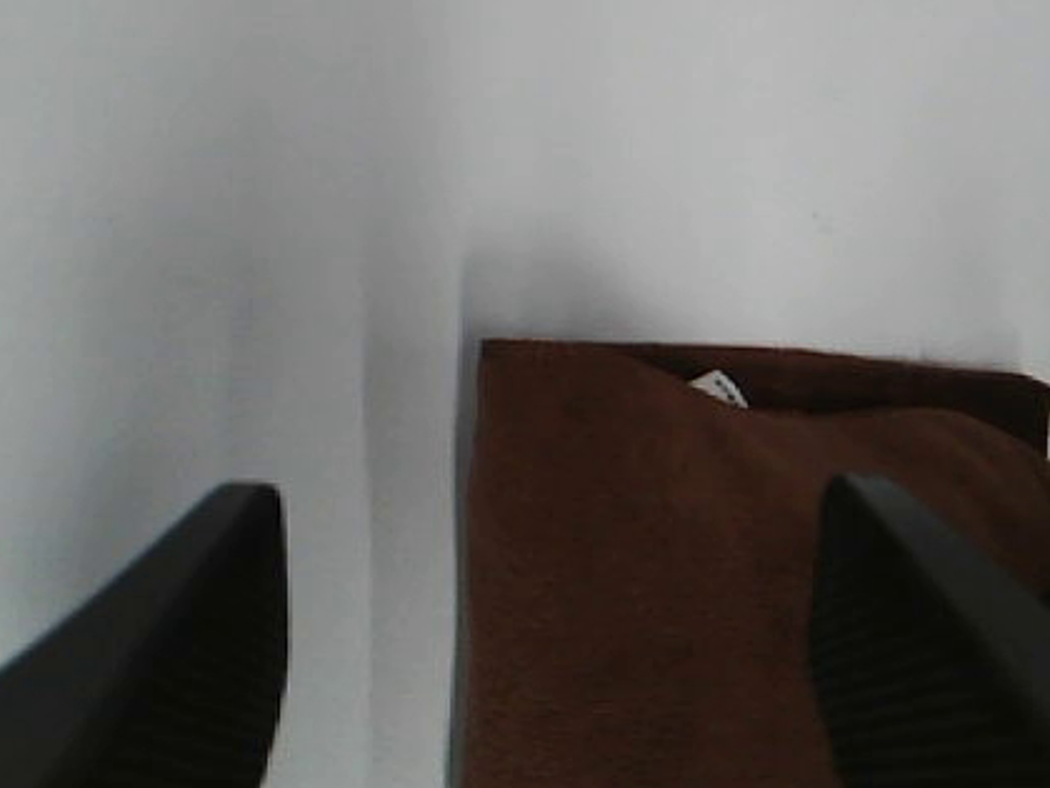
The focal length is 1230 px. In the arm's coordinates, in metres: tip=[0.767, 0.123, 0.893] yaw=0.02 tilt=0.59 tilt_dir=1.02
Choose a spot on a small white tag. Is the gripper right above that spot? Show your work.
Small white tag: at (711, 383)
Where the gripper would land: (276, 468)
Offset right in the image: about 0.100 m
Offset up in the image: about 0.020 m
Image right, in the arm's axes = (cos(yaw), sin(yaw)) = (cos(0.02), sin(0.02)) = (1.000, 0.020)
Image up, in the arm's axes = (-sin(yaw), cos(yaw)) = (-0.020, 1.000)
Move = offset right * image right + offset up * image up = 0.100 * (1.000, 0.020) + 0.020 * (-0.020, 1.000) = (0.100, 0.022) m
New position = tip + move = (0.767, 0.123) + (0.100, 0.022) = (0.867, 0.145) m
Length of the move = sqrt(0.100^2 + 0.022^2) = 0.102 m
Lined up (within 0.02 m)? 0.102 >= 0.02, so no
